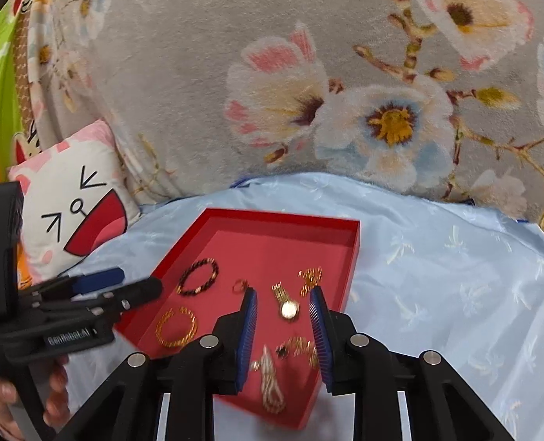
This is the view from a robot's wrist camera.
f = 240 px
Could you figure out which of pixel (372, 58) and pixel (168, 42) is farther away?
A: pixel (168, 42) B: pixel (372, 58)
A
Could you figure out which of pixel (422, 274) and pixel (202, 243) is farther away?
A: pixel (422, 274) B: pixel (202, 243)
B
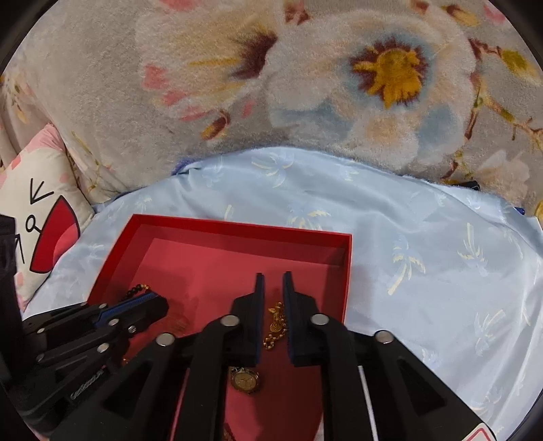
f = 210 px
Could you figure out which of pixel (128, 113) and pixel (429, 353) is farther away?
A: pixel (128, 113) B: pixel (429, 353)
A
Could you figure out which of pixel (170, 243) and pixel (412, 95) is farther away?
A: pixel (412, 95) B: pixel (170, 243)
B
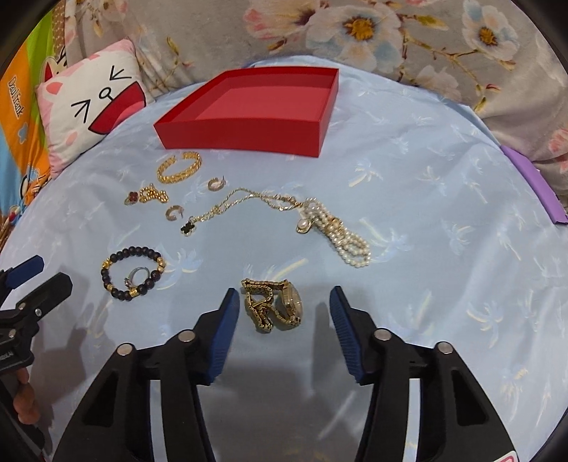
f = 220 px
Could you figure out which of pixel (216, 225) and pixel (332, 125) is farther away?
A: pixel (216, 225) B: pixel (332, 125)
B
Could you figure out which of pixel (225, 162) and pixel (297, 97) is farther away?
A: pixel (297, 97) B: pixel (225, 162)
A
